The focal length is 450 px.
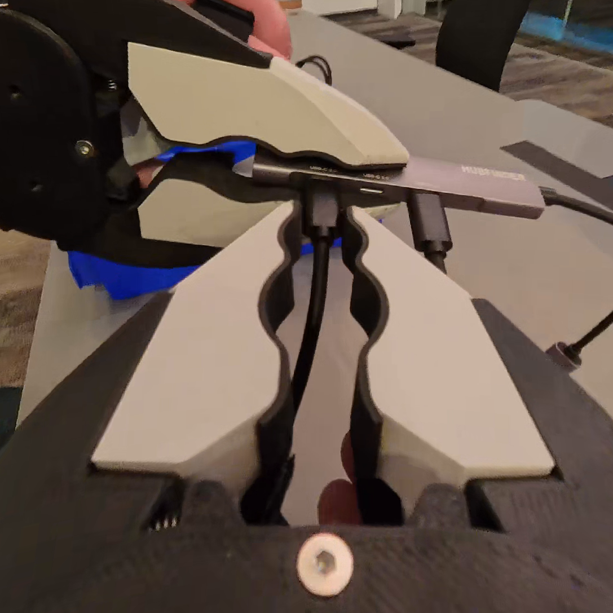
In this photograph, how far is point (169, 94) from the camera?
0.429 ft

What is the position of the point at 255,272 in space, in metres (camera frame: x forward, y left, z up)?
(0.101, 0.011, 0.009)

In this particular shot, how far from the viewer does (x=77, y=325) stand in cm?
40.3

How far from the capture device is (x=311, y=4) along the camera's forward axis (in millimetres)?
4552

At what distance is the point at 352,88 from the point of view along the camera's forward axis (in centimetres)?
85.0

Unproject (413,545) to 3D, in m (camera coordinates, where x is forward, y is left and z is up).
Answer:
(0.055, -0.012, -0.026)

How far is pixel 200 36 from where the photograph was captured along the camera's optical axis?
4.75 inches

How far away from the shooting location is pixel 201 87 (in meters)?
0.129

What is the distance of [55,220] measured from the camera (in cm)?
15.8

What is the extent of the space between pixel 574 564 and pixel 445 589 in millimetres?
18

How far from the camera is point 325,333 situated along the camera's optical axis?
1.222 ft

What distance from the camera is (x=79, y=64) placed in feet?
0.410

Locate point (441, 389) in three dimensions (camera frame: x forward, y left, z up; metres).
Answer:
(0.076, -0.023, -0.013)
